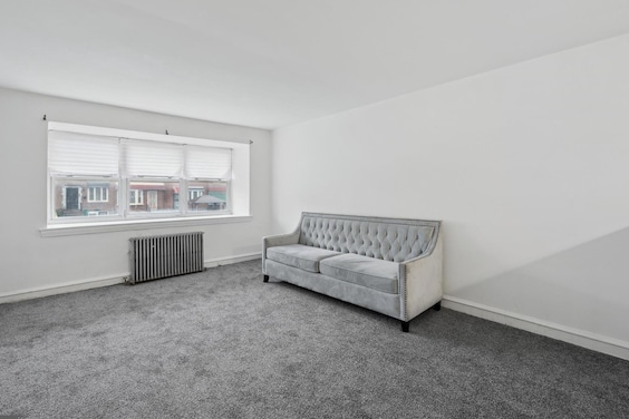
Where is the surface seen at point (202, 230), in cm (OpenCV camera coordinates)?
(-186, 34, 514)

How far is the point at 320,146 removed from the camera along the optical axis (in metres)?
5.04

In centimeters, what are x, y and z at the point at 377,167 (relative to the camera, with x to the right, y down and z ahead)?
(83, -57, 428)

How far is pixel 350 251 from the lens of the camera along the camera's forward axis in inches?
169

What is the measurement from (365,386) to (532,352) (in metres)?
1.50

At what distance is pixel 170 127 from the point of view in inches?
185

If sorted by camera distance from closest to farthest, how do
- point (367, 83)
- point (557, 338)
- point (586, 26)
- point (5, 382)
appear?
point (5, 382) < point (586, 26) < point (557, 338) < point (367, 83)

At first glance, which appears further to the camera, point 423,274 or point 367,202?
point 367,202

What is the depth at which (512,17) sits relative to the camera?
7.37ft

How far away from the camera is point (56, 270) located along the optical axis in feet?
12.4

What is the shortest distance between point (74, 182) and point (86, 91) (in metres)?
1.39

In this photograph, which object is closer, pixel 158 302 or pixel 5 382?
pixel 5 382

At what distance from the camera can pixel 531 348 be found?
2.72 meters

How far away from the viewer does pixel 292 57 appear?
278cm

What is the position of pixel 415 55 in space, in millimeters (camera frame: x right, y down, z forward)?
(888, -1372, 2821)

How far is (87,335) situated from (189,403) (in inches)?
59.3

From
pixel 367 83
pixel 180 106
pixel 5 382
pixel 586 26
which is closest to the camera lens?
pixel 5 382

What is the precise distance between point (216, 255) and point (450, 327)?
12.1 ft

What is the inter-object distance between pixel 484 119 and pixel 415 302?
1973 mm

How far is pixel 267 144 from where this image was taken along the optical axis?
5.94 m

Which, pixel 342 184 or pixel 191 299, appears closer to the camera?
pixel 191 299

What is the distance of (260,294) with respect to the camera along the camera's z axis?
3909 millimetres

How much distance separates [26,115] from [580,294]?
5.97 meters
